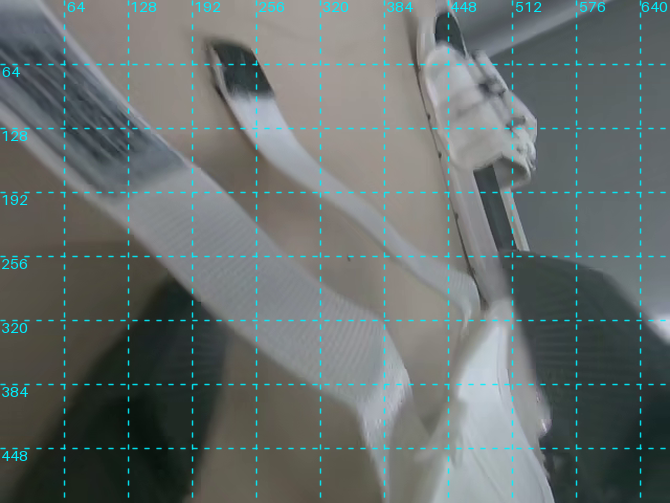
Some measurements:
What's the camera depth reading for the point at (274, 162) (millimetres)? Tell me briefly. It's about 120 millimeters away.
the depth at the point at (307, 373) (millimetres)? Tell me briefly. 75 millimeters from the camera.
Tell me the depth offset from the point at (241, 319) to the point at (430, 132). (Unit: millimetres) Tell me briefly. 279 millimeters farther.
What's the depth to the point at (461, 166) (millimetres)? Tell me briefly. The depth is 345 millimeters.
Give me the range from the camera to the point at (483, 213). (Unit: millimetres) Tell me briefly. Looks like 337 millimeters.
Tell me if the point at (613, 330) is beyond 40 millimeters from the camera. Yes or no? Yes
